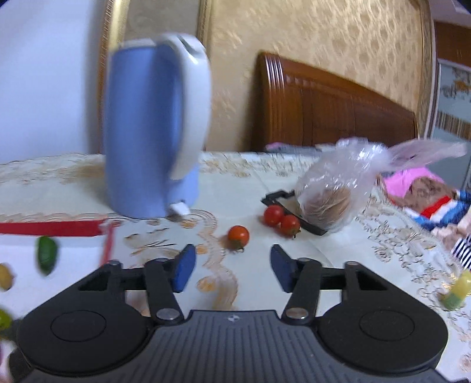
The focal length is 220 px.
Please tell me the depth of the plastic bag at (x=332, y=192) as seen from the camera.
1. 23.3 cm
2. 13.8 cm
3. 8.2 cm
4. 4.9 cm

1.

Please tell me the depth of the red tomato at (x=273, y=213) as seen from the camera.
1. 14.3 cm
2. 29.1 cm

2.

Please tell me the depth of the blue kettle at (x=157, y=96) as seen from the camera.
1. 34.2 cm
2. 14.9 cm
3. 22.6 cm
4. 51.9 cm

3.

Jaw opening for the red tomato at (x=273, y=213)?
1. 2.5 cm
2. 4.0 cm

1.

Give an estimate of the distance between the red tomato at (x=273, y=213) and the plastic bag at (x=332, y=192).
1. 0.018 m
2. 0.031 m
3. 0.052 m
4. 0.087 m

4.

